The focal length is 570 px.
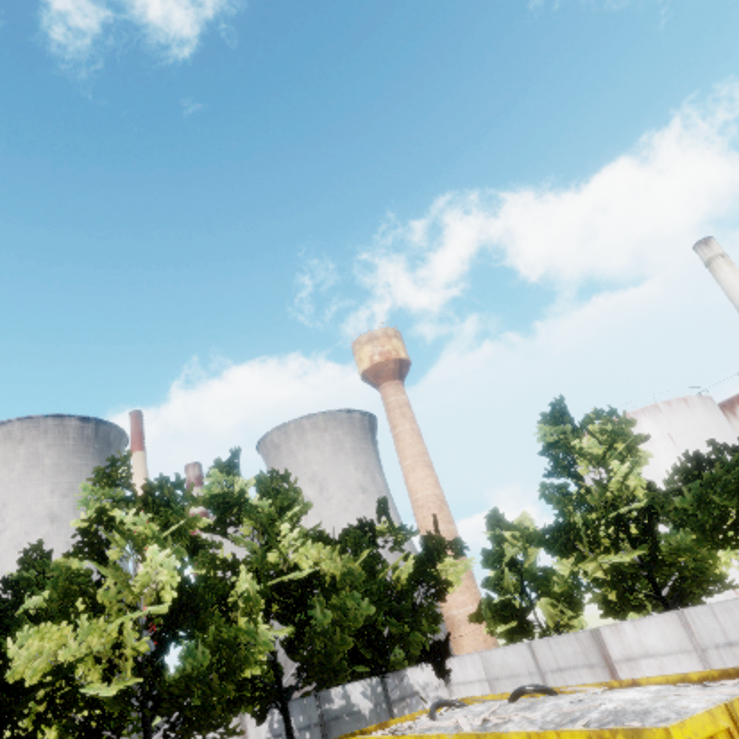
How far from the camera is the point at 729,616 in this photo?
16087 mm

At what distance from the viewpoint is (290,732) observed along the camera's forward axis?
1742cm

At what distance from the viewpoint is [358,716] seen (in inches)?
886

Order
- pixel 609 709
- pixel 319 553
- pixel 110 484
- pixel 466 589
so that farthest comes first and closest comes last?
pixel 466 589, pixel 319 553, pixel 110 484, pixel 609 709

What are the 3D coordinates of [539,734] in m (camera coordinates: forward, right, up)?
(11.50, 2.98, -6.66)

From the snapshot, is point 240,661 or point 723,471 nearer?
point 240,661

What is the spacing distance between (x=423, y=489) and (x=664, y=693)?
61.1m

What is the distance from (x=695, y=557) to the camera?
67.2ft

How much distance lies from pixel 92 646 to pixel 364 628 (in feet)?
44.7

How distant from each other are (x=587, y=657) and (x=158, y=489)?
14.1 m

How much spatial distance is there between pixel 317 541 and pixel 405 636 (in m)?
5.25

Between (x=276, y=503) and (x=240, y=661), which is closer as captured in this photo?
(x=240, y=661)

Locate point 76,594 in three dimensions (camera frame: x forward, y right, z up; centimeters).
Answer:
(1419, -752, -576)

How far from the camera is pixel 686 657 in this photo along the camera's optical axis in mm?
17002

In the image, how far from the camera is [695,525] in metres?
17.7

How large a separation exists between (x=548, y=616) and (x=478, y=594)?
45.4 meters

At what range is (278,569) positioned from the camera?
18.8 m

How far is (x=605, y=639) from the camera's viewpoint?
19.0m

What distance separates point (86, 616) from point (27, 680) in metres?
1.62

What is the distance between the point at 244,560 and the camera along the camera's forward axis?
1866 cm

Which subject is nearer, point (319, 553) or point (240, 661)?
point (240, 661)

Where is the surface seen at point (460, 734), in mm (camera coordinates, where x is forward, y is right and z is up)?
(13286, 1823, -7828)

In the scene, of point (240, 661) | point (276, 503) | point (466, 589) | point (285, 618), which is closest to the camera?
point (240, 661)
